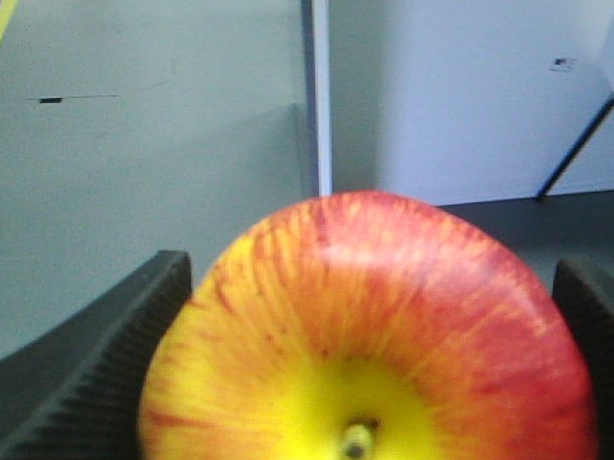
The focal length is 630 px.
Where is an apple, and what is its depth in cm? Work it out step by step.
Position in the image: (365, 331)
Edge pixels: (169, 329), (567, 329)
Span in the image = 567 - 169 = 398 px
Real span ≈ 6.0 cm
Depth = focal length × real span / span in the image = 630 × 6.0 / 398 = 9.5 cm
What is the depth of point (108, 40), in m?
2.165
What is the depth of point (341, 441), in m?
0.088
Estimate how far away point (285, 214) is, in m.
0.107
